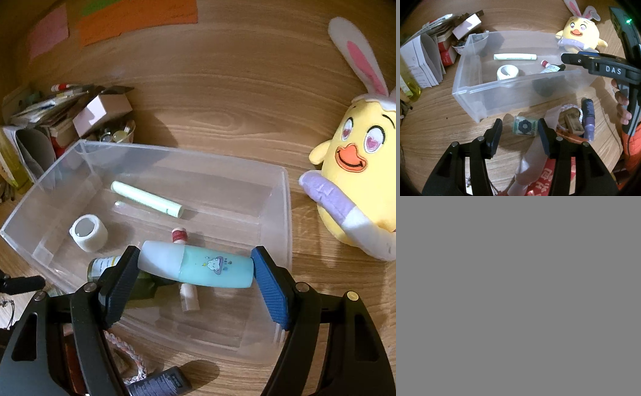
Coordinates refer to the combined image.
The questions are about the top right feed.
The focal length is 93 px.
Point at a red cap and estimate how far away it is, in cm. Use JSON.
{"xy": [544, 63], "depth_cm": 21.1}
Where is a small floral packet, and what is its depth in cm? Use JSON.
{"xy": [525, 126], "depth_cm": 12.0}
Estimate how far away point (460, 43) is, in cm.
16.3
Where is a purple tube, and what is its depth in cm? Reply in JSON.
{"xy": [589, 119], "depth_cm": 12.3}
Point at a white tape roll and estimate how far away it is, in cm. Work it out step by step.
Pixel: (507, 72)
Edge pixels: (496, 73), (519, 70)
Apparent size = √((519 - 496)² + (73 - 70)²) = 23 px
Physical size ≈ 3.9 cm
Distance = focal length × physical size / apparent size = 93 × 3.9 / 23 = 15.8 cm
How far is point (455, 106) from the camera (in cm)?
13.7
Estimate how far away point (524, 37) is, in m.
0.192
